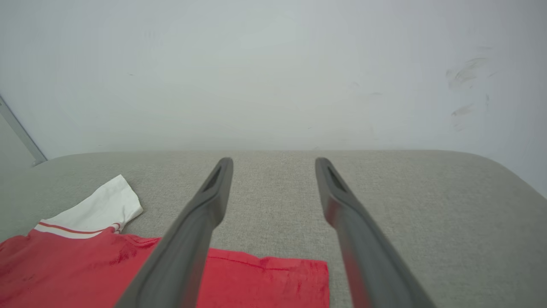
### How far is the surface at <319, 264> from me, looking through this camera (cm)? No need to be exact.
Roughly 22 centimeters

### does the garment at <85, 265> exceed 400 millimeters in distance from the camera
No

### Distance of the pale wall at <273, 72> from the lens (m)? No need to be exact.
Roughly 0.53 meters

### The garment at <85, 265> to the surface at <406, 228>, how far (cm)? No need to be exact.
Roughly 39 centimeters

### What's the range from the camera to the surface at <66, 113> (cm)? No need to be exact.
Roughly 70 centimeters

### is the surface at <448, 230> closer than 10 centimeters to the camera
No

